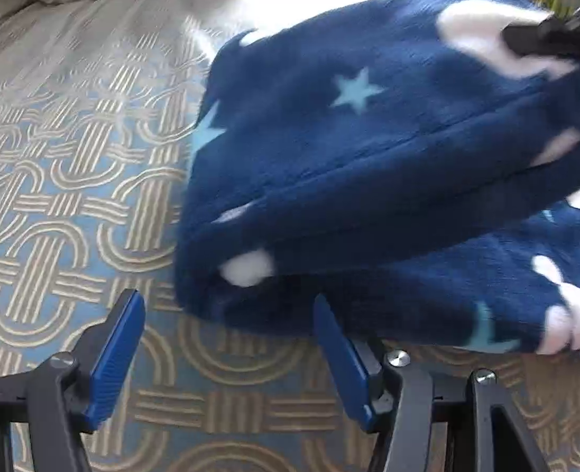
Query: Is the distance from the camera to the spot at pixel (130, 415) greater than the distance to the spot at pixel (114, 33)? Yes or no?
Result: no
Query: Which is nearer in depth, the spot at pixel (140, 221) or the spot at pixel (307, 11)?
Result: the spot at pixel (140, 221)
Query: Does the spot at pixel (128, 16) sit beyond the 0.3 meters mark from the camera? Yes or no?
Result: yes
